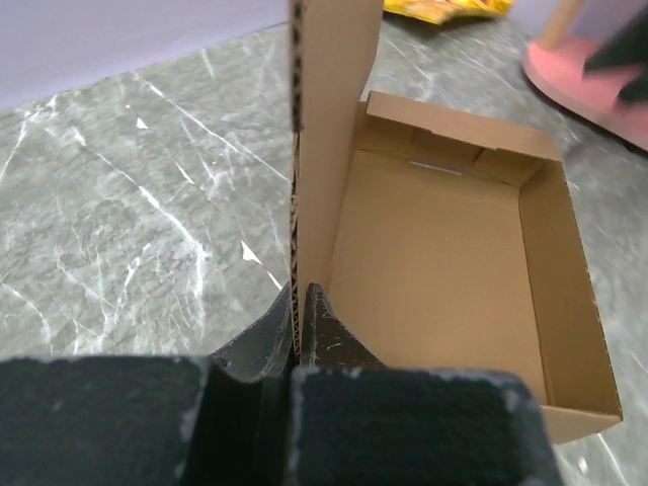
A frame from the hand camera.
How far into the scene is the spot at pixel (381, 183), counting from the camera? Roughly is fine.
Around 39 cm.
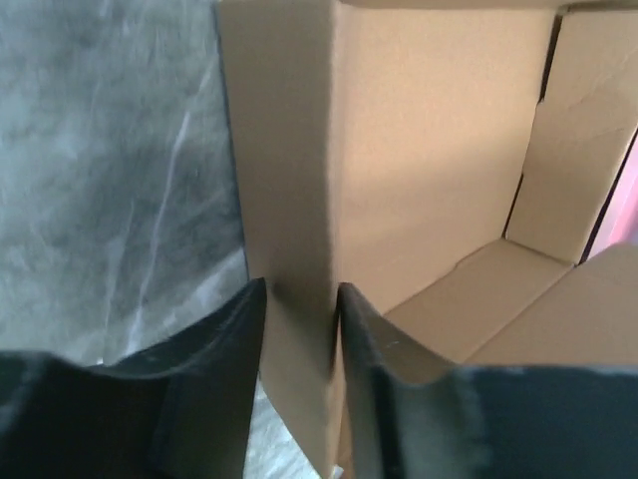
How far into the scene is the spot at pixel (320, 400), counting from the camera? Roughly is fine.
Around 15 cm.
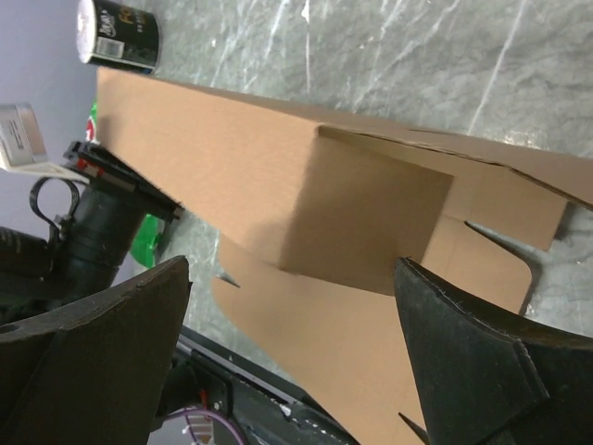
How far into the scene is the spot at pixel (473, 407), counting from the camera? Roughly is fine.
Around 8 cm.
